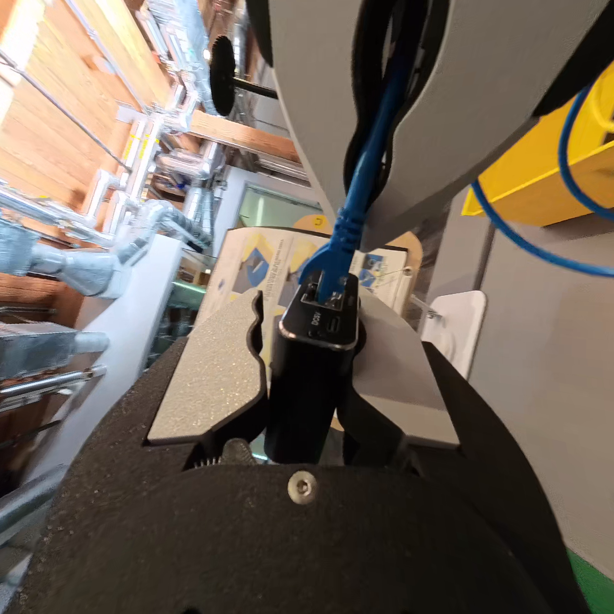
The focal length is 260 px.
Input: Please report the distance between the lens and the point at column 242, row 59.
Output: around 3.50 metres
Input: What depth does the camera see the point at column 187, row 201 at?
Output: around 3.34 metres
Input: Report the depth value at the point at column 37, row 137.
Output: around 2.11 metres
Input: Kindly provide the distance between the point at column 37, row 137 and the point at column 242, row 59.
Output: around 2.75 metres
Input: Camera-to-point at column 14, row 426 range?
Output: around 2.58 metres
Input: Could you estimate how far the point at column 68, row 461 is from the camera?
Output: around 2.59 metres
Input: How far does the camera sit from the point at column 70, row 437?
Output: around 2.60 metres
